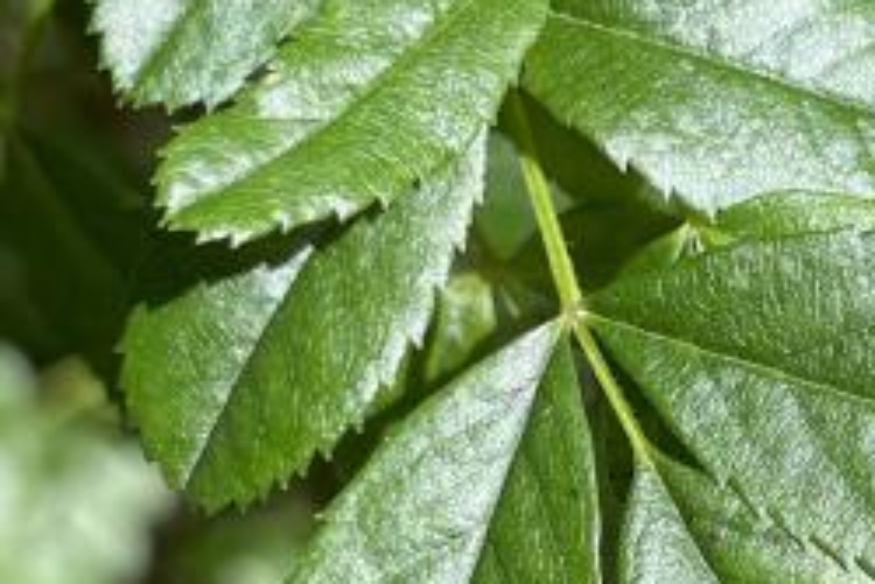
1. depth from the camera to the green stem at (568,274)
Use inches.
5.9 inches
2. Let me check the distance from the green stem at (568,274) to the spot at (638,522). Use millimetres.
12 millimetres
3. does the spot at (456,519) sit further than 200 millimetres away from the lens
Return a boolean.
false
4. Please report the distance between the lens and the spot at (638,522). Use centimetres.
14.6 centimetres
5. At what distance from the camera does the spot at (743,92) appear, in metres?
0.144 metres
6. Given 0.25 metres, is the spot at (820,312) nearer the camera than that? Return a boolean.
true
